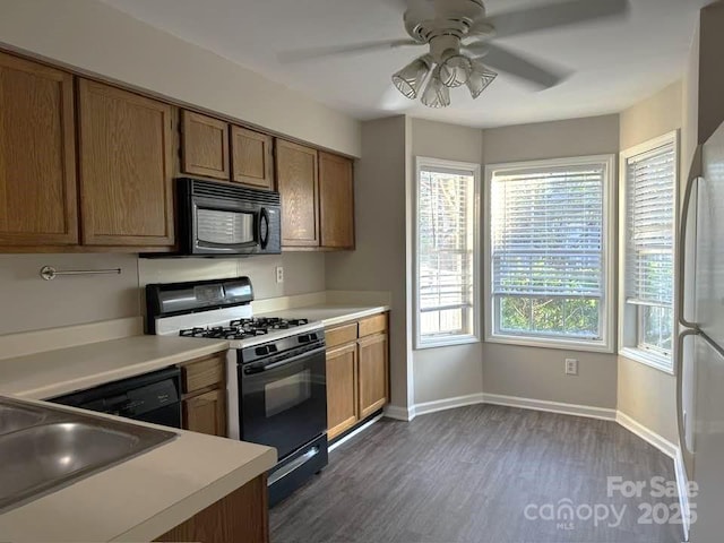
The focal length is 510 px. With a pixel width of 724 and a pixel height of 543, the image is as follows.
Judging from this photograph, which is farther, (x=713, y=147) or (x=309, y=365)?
(x=309, y=365)

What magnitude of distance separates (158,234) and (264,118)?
39.7 inches

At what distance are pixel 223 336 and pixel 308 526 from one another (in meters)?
1.01

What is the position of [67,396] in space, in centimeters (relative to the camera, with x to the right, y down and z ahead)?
(-101, 43, 174)

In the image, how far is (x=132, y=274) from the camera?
267cm

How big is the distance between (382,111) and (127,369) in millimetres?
2629

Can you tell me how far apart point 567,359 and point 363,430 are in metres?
1.74

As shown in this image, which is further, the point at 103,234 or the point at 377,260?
the point at 377,260

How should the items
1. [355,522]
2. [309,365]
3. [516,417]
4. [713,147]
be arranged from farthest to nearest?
[516,417], [309,365], [355,522], [713,147]

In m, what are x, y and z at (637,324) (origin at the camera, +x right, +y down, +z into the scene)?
(2.05, 0.39, 3.78)

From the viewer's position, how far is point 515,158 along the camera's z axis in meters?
4.21

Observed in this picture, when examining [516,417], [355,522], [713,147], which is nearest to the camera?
[713,147]

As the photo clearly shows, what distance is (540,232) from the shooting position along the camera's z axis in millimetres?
4156

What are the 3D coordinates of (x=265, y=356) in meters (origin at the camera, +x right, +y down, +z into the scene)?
(-0.49, 0.43, 2.56)

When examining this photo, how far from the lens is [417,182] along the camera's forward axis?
401cm

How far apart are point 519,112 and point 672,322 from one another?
5.93 ft

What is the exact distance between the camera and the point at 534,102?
354cm

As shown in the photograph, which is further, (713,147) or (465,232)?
(465,232)

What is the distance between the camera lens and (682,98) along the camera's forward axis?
310cm

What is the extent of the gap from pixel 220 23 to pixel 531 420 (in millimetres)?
3434

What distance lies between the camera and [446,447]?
3.43 meters

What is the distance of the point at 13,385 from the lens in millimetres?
1667

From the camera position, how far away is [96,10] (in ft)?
6.80
